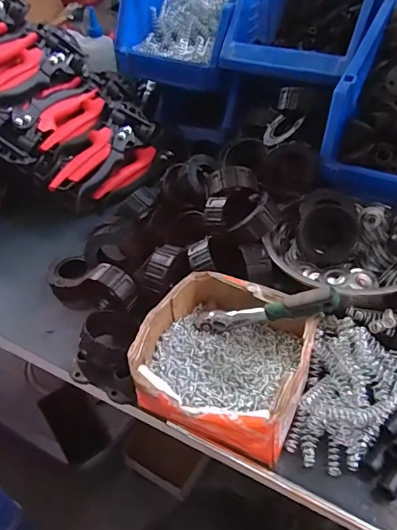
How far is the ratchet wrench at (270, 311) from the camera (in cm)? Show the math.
Edges: (195, 327), (341, 297)
True span across the line of sight ≈ 15.0 cm
Apparent span = √((341 − 195)² + (327 − 297)²) = 149 px
Focal length ≈ 430 px
Distance = focal length × true span ÷ apparent span = 430 × 15.0 ÷ 149 = 43.3 cm
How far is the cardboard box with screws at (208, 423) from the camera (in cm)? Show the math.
Edges: (141, 322), (302, 392)
True span across the line of sight ≈ 17.3 cm
Apparent span = √((302 − 141)² + (392 − 322)²) = 176 px
Distance = focal length × true span ÷ apparent span = 430 × 17.3 ÷ 176 = 42.3 cm
